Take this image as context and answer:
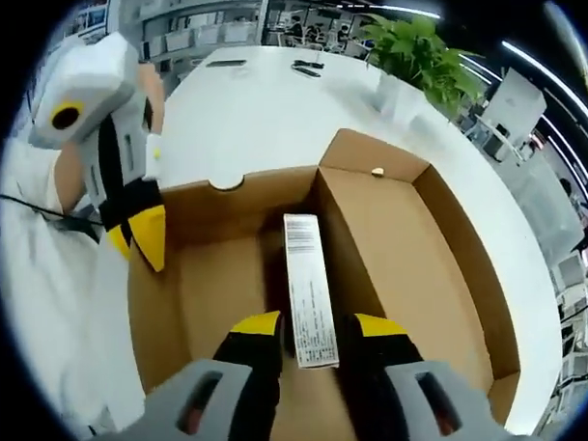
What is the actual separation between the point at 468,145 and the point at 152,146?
3.354 ft

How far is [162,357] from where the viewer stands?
3.88 inches

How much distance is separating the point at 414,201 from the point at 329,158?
117 mm

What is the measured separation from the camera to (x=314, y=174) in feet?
0.549

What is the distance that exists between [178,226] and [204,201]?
43 millimetres

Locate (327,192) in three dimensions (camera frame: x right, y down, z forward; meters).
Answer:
(0.026, -0.022, 0.157)

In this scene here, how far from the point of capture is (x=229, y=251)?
0.208 m

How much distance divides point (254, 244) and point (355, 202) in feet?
0.386

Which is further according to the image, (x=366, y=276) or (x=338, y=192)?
(x=338, y=192)

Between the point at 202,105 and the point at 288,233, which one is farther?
the point at 202,105

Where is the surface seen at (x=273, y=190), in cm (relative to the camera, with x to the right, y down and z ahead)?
(-1.7, -2.5, 16.9)

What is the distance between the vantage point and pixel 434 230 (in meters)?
0.185

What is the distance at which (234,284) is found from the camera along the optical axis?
0.190m

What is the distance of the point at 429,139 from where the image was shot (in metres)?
0.478

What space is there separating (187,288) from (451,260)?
28.0cm

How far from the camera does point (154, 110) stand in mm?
112

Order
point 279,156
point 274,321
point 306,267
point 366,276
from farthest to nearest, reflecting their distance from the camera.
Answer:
point 279,156 > point 306,267 > point 366,276 > point 274,321

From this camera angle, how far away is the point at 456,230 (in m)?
0.176

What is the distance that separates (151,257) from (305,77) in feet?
2.360

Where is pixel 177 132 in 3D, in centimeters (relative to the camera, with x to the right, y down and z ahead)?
(-23.1, -17.1, 32.2)

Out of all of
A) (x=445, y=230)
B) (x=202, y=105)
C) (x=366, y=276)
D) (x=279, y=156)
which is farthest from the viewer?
(x=202, y=105)

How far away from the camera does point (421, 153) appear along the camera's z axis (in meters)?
0.407

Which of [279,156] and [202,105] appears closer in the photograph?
[279,156]
